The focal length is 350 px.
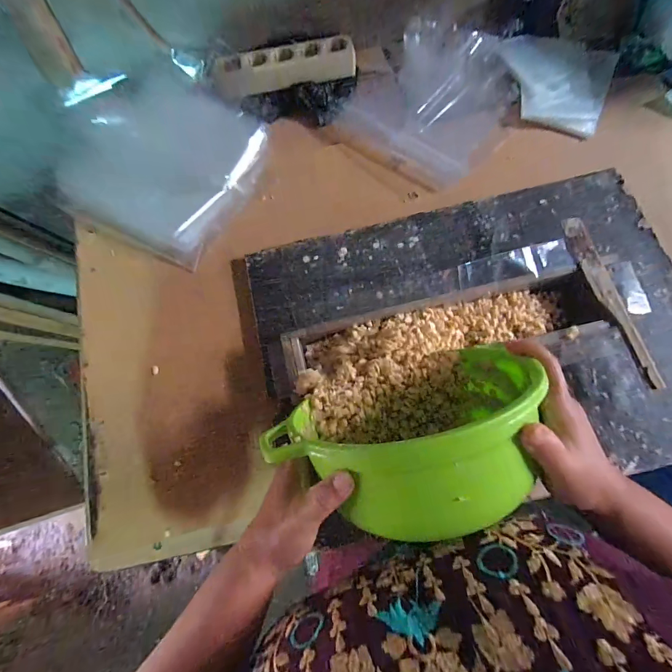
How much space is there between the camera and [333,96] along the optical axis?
58.9 cm

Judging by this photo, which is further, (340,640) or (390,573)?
(390,573)

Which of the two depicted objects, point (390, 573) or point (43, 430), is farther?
point (43, 430)

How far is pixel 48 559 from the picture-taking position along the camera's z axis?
1.298 m

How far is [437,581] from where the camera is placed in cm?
21.3

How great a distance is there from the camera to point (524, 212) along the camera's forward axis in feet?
1.673

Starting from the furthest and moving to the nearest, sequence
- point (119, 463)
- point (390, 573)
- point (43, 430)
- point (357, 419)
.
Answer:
point (43, 430) > point (119, 463) > point (357, 419) > point (390, 573)

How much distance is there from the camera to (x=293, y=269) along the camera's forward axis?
1.624 feet

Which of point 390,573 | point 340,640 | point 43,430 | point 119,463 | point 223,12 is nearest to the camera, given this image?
point 340,640

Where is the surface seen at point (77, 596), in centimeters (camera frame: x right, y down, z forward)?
(-95.4, 95.9, 130.6)

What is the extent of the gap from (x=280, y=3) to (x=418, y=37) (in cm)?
24.0

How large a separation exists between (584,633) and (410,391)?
21.8cm

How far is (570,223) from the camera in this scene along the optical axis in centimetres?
44.9

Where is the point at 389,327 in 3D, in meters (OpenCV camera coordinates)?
(0.064, -0.011, 0.421)

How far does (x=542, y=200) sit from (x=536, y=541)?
47.2cm

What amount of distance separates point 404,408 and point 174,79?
0.621 metres

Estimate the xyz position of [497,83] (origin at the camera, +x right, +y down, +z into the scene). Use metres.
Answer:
(0.269, -0.421, 0.591)

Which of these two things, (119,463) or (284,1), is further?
(284,1)

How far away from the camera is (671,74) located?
0.564 metres

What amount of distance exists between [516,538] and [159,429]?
40.9 cm

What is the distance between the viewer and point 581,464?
244 mm

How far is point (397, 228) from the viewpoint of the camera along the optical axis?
51.0 centimetres

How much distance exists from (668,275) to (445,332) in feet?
1.077
